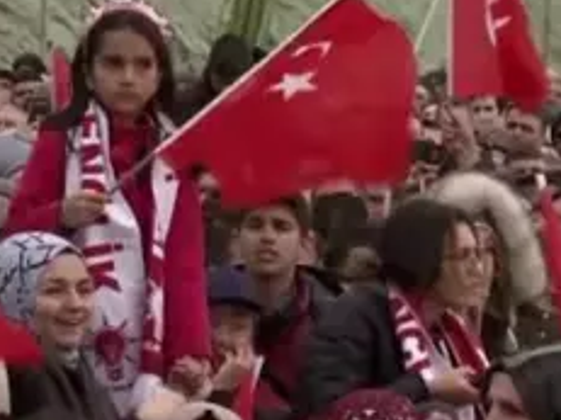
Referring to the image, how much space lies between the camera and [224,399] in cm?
1016

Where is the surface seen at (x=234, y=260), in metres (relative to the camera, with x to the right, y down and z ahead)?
(-0.14, 0.16, 11.86)

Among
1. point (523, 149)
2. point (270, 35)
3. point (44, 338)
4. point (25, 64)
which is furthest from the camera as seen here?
point (270, 35)

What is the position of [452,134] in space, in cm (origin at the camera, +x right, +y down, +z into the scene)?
(77, -34, 1724)

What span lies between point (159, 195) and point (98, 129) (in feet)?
0.89

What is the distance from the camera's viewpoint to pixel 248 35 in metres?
38.8

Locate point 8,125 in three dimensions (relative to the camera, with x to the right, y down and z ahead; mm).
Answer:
(-1203, -376, 16949)

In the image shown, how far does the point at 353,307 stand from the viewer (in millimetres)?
10494

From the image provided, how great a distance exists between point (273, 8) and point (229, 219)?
34.2 metres

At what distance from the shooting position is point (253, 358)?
425 inches

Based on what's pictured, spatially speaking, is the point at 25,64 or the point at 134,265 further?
the point at 25,64

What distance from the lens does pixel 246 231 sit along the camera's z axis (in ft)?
37.1

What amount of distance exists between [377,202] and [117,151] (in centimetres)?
371

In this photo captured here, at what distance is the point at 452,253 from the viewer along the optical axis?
10.5 metres

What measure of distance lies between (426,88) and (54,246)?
16187 mm

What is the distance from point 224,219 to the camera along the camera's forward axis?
41.9 feet

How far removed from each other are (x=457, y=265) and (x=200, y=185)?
1.47m

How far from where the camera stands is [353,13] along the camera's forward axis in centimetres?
1095

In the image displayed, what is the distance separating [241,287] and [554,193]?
2.59 meters

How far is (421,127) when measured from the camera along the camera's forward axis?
18391mm

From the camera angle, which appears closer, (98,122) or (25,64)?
(98,122)

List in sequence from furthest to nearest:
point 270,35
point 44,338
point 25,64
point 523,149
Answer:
point 270,35
point 25,64
point 523,149
point 44,338

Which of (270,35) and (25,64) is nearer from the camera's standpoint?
(25,64)
